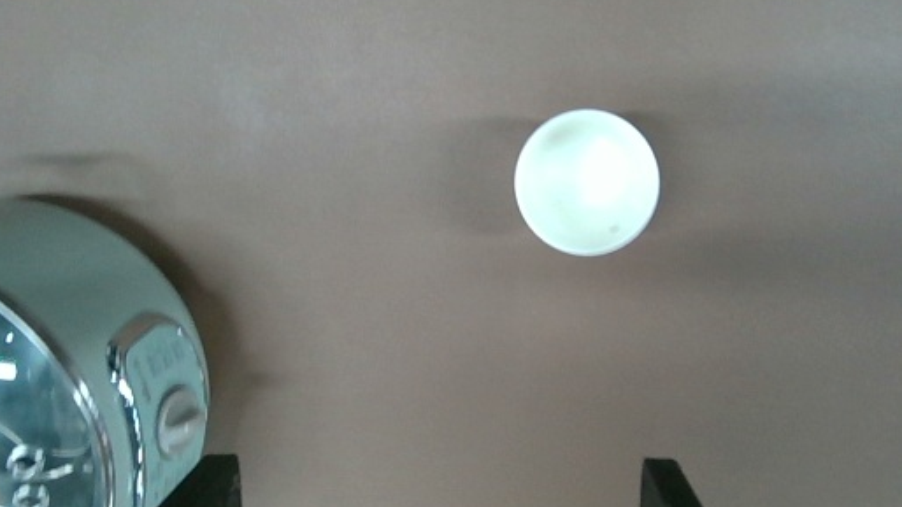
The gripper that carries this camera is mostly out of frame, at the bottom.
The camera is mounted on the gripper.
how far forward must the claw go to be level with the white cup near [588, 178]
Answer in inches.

9 inches.

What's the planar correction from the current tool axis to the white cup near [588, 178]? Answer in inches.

3 inches to the right, 3 inches up.

